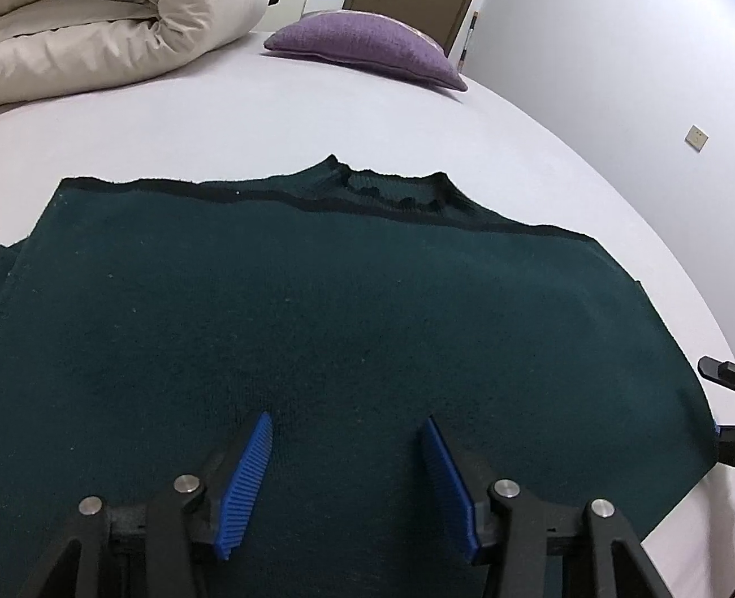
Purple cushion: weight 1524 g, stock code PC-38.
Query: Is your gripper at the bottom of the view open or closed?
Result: It's open
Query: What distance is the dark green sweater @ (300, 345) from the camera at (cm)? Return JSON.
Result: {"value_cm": 14}
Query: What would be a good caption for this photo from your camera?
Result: A dark green garment lies spread out on a white bed in front of a robot gripper.
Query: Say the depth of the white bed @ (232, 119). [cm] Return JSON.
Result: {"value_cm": 31}
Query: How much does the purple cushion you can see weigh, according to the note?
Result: 1524 g
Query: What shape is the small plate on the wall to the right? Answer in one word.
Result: Square
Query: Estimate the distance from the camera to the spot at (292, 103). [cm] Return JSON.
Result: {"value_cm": 38}
